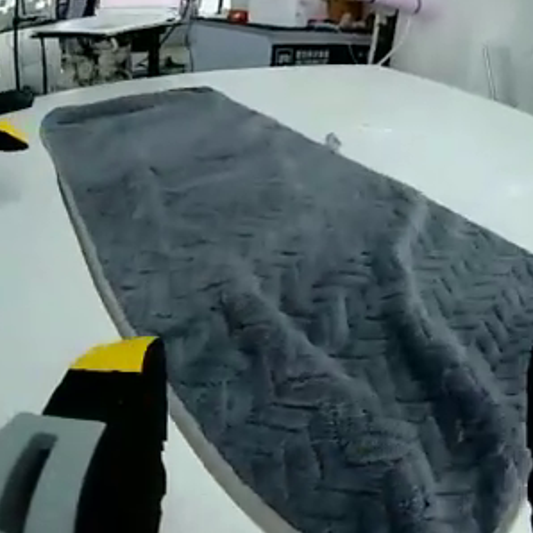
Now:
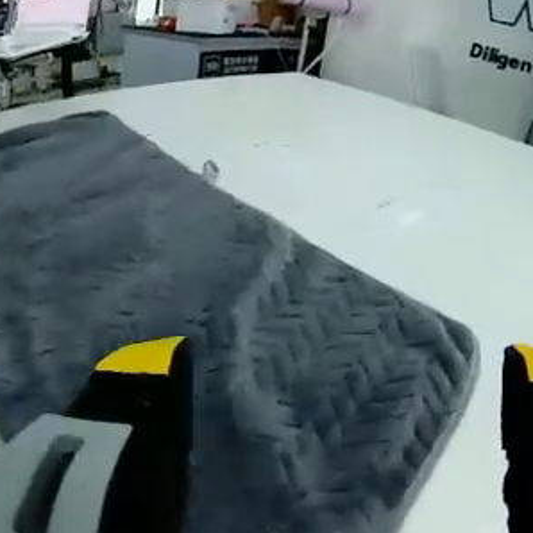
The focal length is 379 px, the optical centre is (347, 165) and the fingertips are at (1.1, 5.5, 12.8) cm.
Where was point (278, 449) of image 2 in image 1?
[459, 359]
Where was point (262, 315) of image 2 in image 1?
[415, 257]
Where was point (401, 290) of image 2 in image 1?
[521, 246]
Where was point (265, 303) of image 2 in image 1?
[416, 248]
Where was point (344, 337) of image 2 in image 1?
[486, 277]
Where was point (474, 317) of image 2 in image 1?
out of view
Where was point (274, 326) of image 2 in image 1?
[428, 266]
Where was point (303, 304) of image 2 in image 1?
[447, 250]
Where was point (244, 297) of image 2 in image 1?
[401, 242]
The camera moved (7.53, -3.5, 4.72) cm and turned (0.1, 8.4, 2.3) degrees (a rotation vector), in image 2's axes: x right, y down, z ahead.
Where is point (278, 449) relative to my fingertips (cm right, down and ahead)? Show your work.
In image 1: (459, 359)
Lens distortion: too large to triangulate
Estimated depth ≈ 16.1 cm
Right of the camera ≈ -3.8 cm
Down from the camera ≈ 15.5 cm
From the fingertips = (right, down, depth) - fingertips = (-3.8, 15.5, 16.1) - (1.1, 5.5, 12.8) = (-4.9, 10.0, 3.3) cm
Would closing now pinch that exact spot? no
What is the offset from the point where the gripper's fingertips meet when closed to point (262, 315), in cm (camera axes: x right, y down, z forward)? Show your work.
In image 1: (415, 257)
Lens distortion: too large to triangulate
Estimated depth ≈ 24.8 cm
Right of the camera ≈ -6.1 cm
Down from the camera ≈ 10.7 cm
From the fingertips = (right, down, depth) - fingertips = (-6.1, 10.7, 24.8) - (1.1, 5.5, 12.8) = (-7.2, 5.2, 12.0) cm
Would closing now pinch that exact spot? no
